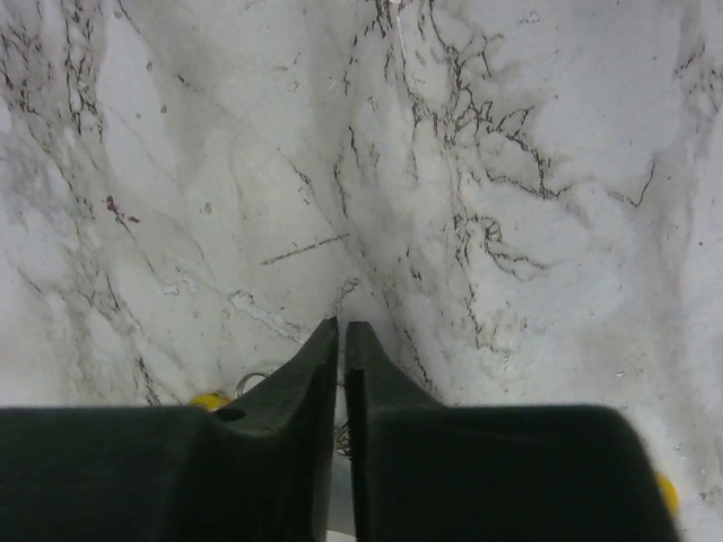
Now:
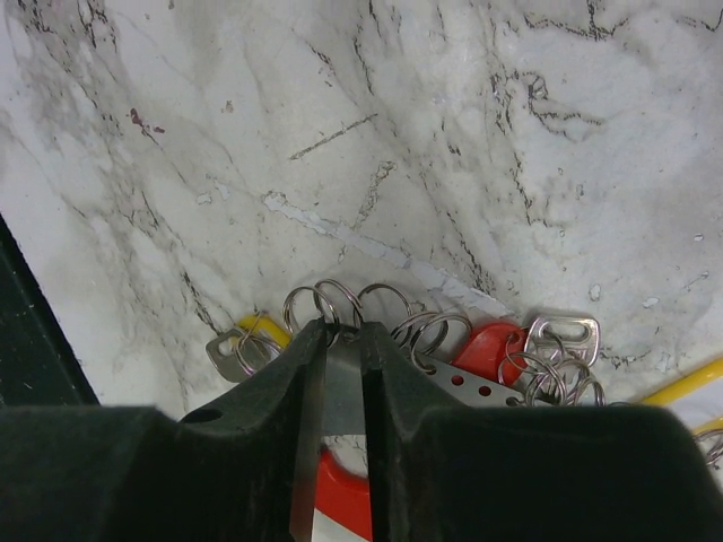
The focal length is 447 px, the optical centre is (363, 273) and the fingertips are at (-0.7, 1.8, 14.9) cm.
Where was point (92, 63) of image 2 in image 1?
[73, 148]
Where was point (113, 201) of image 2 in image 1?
[74, 280]
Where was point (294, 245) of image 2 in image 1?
[256, 344]
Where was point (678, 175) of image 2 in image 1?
[605, 319]
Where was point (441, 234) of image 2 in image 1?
[397, 348]
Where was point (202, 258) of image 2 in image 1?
[161, 346]
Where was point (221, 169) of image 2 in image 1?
[192, 265]
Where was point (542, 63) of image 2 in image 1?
[499, 211]
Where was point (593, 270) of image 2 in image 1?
[531, 394]
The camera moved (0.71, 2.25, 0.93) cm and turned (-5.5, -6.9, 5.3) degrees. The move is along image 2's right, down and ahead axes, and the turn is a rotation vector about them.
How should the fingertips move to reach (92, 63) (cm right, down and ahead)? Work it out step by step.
In image 1: (73, 148)
Lens distortion: small
Without the rotation = (73, 148) rotated by (5.5, 6.9, -5.3) degrees = (126, 135)
Parallax in y = 135 - 63 = 72 px
Pixels from centre = 135 - 273 = -138 px
Depth = (focal length · move down - pixels from centre · move ahead) / parallax = (447 · 2.25 - (-138) · 0.93) / 72 = (1005.75 - (-128.34)) / 72 = 1134.09 / 72 = 15.8 cm
Right of the camera ≈ -9.8 cm
Down from the camera ≈ -7.5 cm
From the fingertips = (right, down, depth) - fingertips = (-9.8, -7.5, 15.8) - (-0.7, 1.8, 14.9) = (-9.1, -9.3, 0.9) cm
Would closing now pinch that exact spot? no
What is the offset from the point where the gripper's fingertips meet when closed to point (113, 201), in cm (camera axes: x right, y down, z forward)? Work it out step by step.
In image 1: (74, 280)
Lens distortion: small
Without the rotation = (74, 280) rotated by (5.5, 6.9, -5.3) degrees = (145, 261)
Parallax in y = 261 - 201 = 60 px
Pixels from centre = 261 - 273 = -12 px
Depth = (focal length · move down - pixels from centre · move ahead) / parallax = (447 · 2.25 - (-12) · 0.93) / 60 = (1005.75 - (-11.16)) / 60 = 1016.91 / 60 = 16.9 cm
Right of the camera = (x - centre x) · depth / focal length = (113 - 363) · 16.9 / 447 = -9.5 cm
Down from the camera = (y - centre y) · depth / focal length = (201 - 273) · 16.9 / 447 = -2.7 cm
From the fingertips = (right, down, depth) - fingertips = (-9.5, -2.7, 16.9) - (-0.7, 1.8, 14.9) = (-8.8, -4.5, 2.0) cm
Would closing now pinch that exact spot? no
